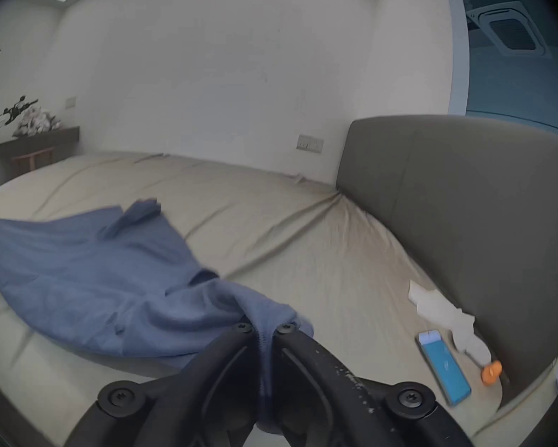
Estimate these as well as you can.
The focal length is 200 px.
What's the distance from my viewpoint to the surface at [322, 171] in centimeters? Digits only.
Answer:
141.1
What's the distance from my viewpoint to the surface at [242, 226] in centimeters? Digits only.
Answer:
54.6
What's the distance from my viewpoint to the surface at [249, 80] in centimeters? Digits only.
Answer:
111.8
What's the distance from my viewpoint to the surface at [355, 247] in centimeters? Digits only.
Answer:
58.0
